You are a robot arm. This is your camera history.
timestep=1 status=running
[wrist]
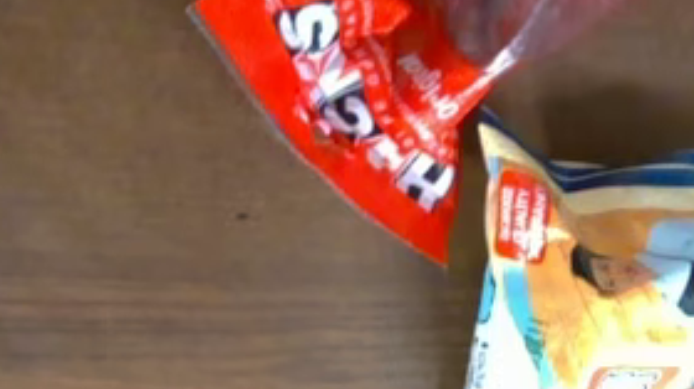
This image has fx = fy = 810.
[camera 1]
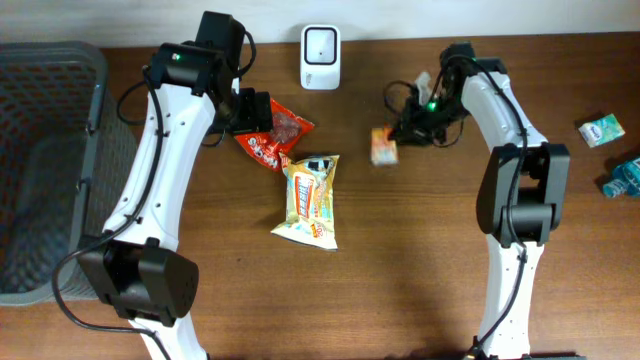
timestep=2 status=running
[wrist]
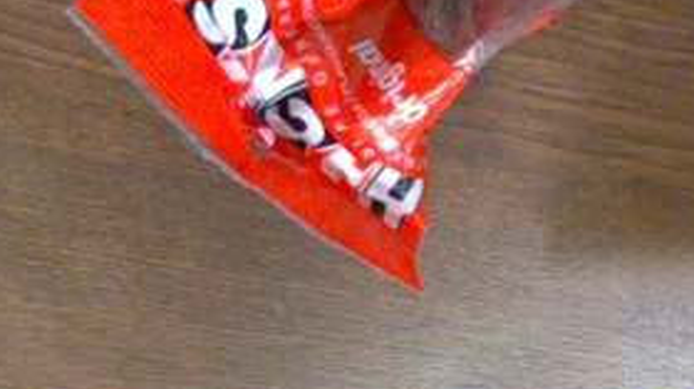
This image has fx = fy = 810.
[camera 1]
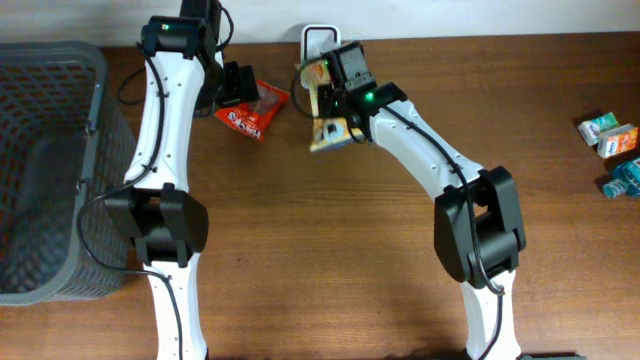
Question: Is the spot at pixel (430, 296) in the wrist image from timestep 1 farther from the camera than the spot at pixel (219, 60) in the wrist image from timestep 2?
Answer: yes

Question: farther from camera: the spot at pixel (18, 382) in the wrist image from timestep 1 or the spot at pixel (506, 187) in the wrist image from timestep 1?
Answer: spot at pixel (18, 382) in the wrist image from timestep 1

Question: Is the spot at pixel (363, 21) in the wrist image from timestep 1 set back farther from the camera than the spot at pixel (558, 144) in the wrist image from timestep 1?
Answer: no

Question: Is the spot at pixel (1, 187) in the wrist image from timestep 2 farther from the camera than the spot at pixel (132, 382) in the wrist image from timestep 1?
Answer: no

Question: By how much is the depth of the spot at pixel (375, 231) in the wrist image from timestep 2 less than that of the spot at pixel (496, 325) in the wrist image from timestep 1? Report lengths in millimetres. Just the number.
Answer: 49

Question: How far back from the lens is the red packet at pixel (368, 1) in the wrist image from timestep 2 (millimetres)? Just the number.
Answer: 207

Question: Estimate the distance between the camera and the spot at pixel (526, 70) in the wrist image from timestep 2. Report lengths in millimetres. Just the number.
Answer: 250

